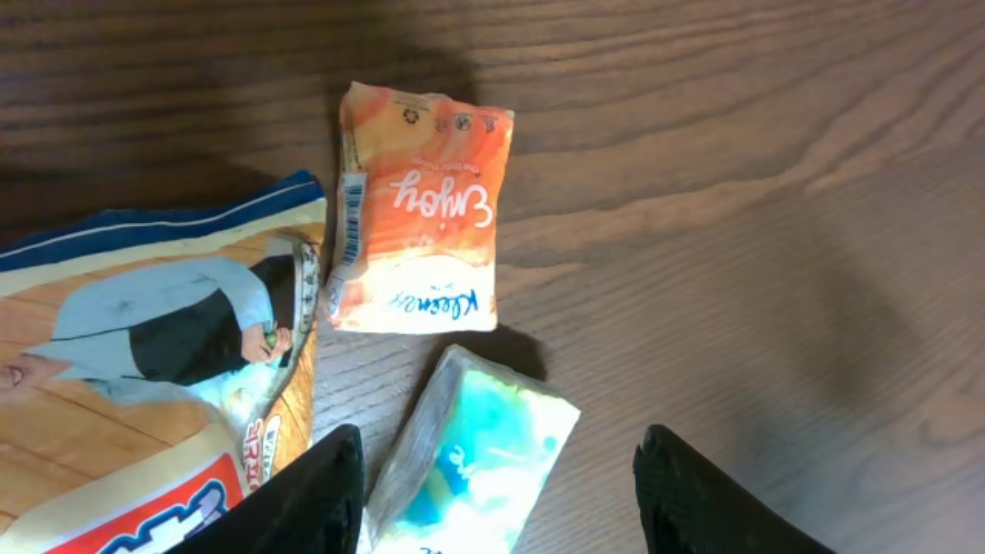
> How much do I need to move up or down, in my own frame, to center the gripper on the yellow-orange packet located at 425,143? [centimetres]
Up 4.4cm.
> Give the two-axis move, ignoring depth, that centers the gripper on the teal packet located at 464,477. [centimetres]
Left 0.9cm; down 5.8cm.
> Operator question: is the yellow-orange packet located at 425,143 on the right of the gripper? (Y/N)
N.
> How far in the gripper's pointing direction does the teal packet located at 464,477 lie beyond the fingertips? [centimetres]
4.7cm.
> What's the forward offset of the yellow-orange packet located at 425,143 from the fingertips along the tool axis? [centimetres]
7.3cm.
